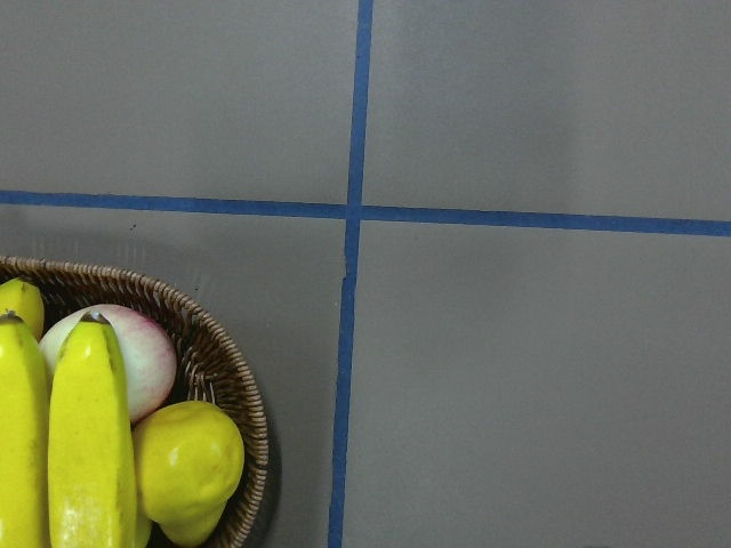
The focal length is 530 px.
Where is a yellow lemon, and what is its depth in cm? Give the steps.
Location: (189, 444)
Opposite edges: (137, 478), (242, 469)
Span in the image = sqrt((242 - 137)^2 + (478 - 469)^2) = 105 px
Real span ≈ 5.8 cm
Depth = focal length * real span / span in the image = 530 * 5.8 / 105 = 29.3 cm
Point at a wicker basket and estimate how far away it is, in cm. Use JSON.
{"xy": [214, 373], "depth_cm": 36.5}
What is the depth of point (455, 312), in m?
0.36
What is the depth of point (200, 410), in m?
0.33
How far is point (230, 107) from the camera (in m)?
0.38
